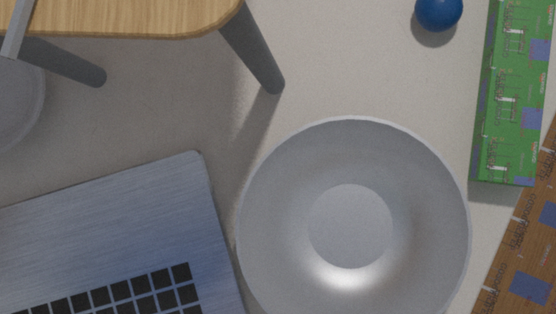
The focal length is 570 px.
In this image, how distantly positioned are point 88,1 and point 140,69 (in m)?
0.286

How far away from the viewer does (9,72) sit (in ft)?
1.730

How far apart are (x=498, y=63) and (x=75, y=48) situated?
0.372 meters

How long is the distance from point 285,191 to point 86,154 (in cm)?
18.8

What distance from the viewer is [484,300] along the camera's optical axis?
128.8 cm

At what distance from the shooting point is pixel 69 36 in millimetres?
243

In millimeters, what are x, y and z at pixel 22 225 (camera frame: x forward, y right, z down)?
(512, -230, 62)

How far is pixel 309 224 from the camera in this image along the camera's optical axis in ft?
1.619

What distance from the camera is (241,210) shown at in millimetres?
444

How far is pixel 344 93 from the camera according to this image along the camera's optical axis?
499 millimetres

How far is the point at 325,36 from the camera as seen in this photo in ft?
1.650

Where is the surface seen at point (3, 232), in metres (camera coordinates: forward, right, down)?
(0.513, -0.247, 0.068)

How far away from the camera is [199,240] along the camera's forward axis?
1.624 feet

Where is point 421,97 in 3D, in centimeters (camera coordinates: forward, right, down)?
(49.2, 12.5, -5.2)

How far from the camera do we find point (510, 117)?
0.449 meters

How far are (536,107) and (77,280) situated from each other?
16.34 inches

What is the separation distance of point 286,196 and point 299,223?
27 mm
